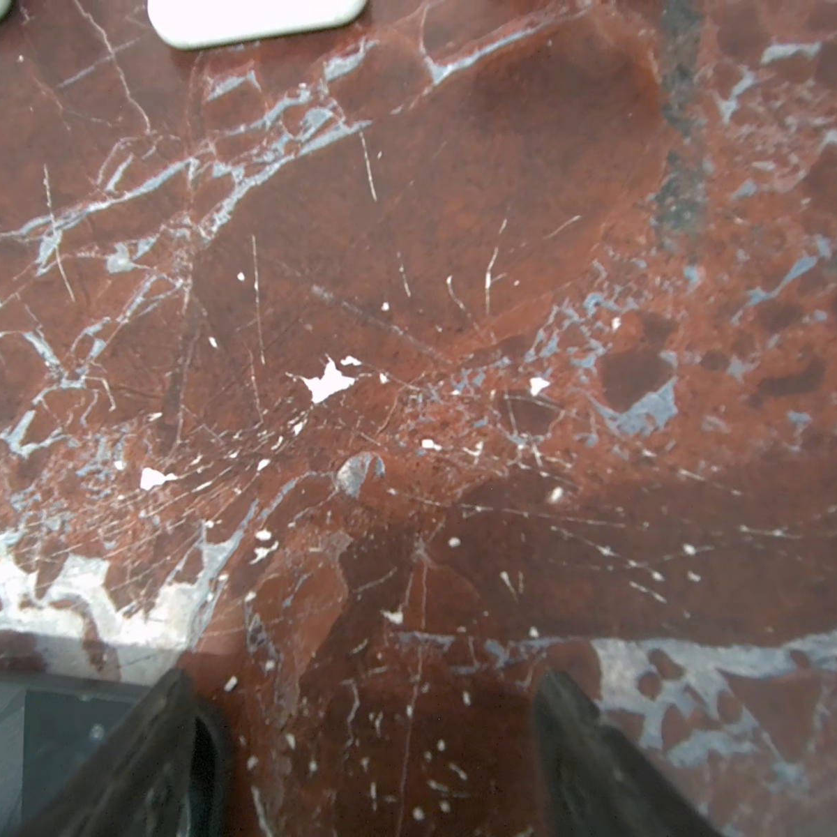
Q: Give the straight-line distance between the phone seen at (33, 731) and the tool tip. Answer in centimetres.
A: 7
